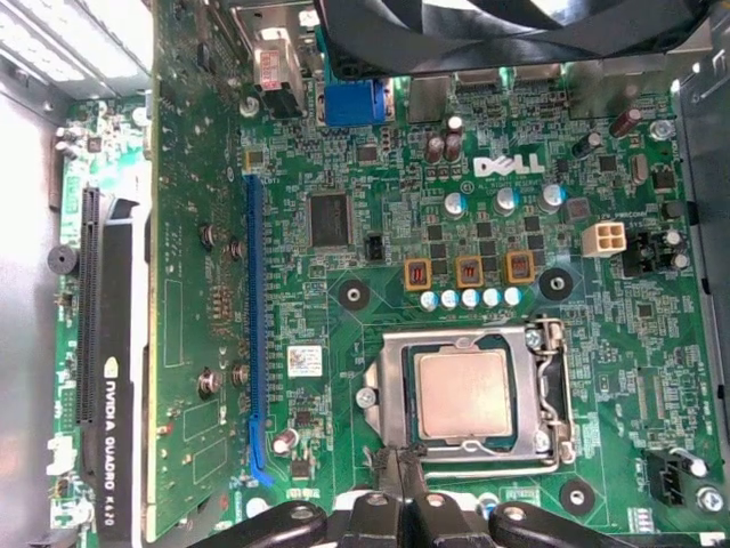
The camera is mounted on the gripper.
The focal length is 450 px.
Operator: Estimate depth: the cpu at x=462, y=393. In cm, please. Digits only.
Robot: 15.7
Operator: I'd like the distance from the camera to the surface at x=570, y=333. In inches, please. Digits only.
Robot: 6.4
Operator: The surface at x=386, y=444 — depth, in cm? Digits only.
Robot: 16.1
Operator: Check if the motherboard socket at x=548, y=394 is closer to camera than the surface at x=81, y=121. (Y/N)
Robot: Y
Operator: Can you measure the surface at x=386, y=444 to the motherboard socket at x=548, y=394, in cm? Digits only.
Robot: 6.0
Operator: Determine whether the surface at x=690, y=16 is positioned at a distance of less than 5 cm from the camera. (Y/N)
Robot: N
